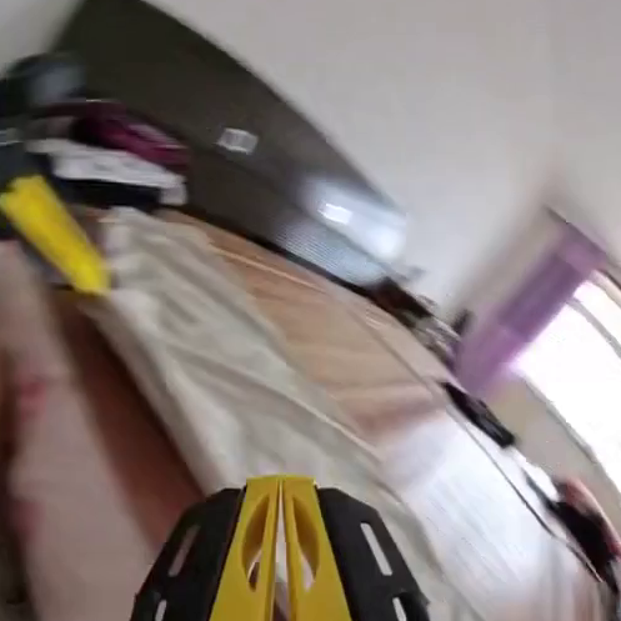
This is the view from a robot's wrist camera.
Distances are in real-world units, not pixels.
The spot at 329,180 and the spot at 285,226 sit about 2 ft from each other.
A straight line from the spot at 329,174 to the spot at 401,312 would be 7 ft long.
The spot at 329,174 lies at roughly 10 ft from the camera.
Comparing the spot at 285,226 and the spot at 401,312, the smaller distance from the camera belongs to the spot at 285,226.
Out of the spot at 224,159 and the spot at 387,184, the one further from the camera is the spot at 387,184.
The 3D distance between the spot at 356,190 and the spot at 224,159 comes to 5 ft.
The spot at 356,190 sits 11 ft from the camera.
